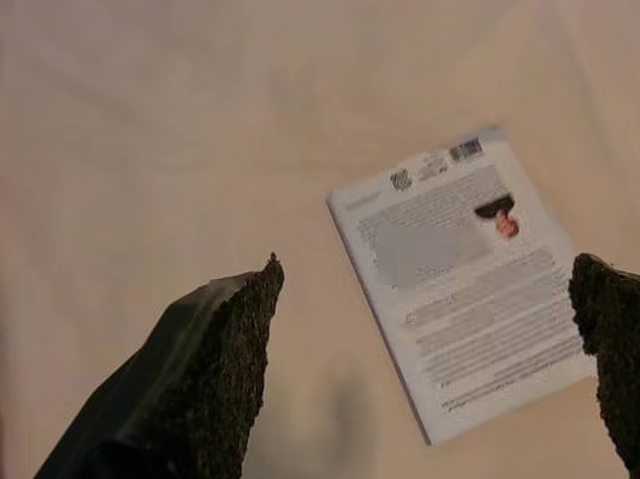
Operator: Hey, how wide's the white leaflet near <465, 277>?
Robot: 14.8 centimeters.
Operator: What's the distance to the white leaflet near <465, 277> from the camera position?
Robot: 33.8 centimeters.
